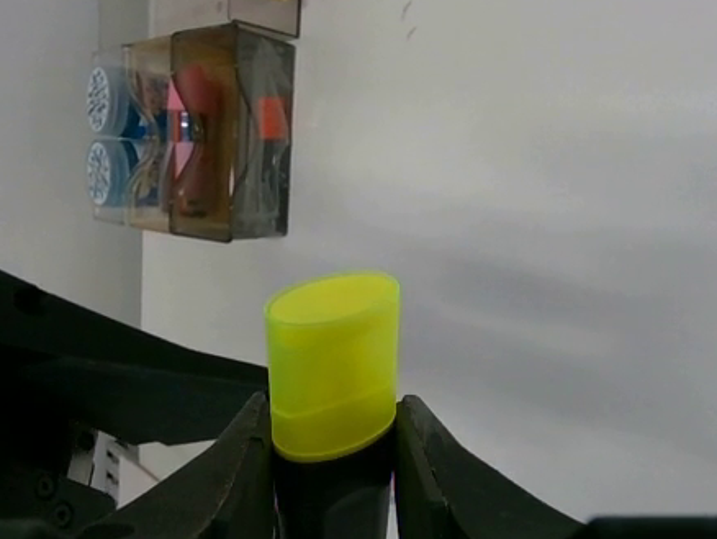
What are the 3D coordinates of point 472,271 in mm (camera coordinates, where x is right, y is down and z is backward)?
(73, 2, -415)

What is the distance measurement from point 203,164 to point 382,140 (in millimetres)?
175

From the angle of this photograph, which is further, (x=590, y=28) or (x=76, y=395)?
(x=590, y=28)

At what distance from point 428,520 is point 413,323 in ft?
1.217

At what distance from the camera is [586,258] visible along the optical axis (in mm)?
362

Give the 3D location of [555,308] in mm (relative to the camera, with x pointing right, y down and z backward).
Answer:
(115, 23, -377)

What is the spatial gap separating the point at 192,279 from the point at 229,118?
207mm

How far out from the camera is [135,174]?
1.966ft

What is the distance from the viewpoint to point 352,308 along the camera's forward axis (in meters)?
0.111

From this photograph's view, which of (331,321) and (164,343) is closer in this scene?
(331,321)

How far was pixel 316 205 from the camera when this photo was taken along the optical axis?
513 millimetres

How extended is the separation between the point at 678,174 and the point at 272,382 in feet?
0.926

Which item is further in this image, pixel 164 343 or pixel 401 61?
pixel 401 61

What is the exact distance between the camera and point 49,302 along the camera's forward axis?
0.151 metres

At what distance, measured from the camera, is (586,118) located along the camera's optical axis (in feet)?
1.180

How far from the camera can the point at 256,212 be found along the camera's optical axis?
512 mm

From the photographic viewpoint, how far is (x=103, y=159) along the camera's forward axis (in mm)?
600

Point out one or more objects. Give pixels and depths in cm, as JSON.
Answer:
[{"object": "container", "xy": [208, 107], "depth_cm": 53.1}, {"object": "yellow cap", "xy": [333, 361], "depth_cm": 11.1}]
